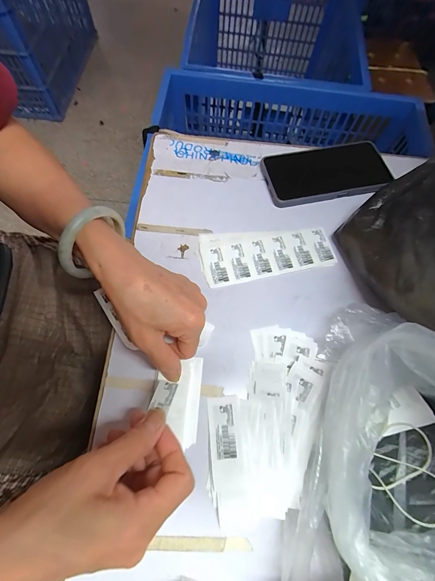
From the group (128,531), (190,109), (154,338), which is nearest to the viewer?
(128,531)

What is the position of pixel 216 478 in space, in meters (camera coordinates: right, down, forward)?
(-0.001, 0.161, 0.231)

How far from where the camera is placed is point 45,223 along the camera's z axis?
243 millimetres

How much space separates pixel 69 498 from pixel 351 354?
207 mm

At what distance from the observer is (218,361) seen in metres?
0.274

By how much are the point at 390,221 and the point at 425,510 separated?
24.4 centimetres

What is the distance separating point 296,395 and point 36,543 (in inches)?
7.75

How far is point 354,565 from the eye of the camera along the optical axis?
173mm

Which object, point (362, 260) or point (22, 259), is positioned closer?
point (362, 260)

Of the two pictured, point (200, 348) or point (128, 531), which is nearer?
point (128, 531)

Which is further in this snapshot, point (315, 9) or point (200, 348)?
point (315, 9)

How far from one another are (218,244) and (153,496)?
0.782 ft

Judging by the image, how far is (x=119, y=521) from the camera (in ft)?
0.493

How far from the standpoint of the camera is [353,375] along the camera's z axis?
19.9 centimetres

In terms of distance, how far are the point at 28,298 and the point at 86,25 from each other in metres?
1.984

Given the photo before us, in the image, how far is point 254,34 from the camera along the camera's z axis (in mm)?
1343

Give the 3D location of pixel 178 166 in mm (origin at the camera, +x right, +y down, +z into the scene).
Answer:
(-52, -165, 358)

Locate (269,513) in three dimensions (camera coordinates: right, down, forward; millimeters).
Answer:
(43, 184, 222)

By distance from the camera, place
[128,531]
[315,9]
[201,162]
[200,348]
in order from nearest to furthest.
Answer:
[128,531], [200,348], [201,162], [315,9]

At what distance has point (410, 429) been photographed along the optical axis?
238 mm

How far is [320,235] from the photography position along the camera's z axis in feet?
1.074

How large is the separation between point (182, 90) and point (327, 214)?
814 mm

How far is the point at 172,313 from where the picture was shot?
217mm
